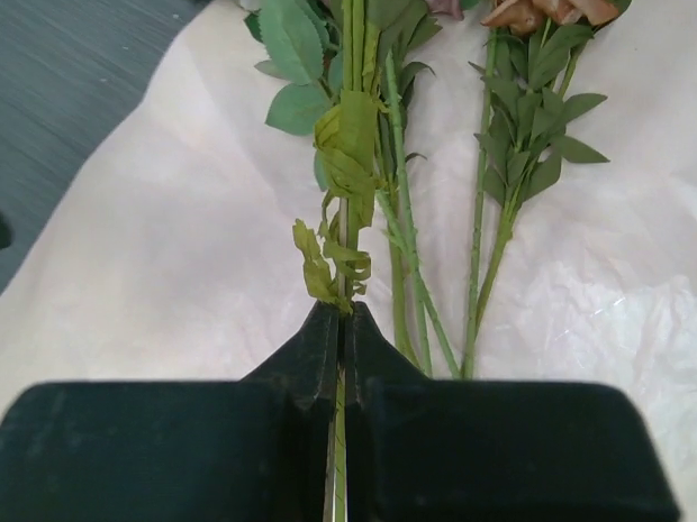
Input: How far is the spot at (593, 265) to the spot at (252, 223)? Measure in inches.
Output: They're about 8.5 in apart.
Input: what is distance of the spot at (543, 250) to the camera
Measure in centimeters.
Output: Estimated at 26.7 cm.
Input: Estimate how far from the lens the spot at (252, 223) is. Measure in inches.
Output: 11.8 in from the camera.
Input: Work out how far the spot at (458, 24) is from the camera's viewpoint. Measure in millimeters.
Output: The camera is 286 mm from the spot at (458, 24).
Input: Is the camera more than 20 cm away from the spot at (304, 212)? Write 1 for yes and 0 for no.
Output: 1
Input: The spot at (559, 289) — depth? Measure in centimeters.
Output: 26.2 cm.
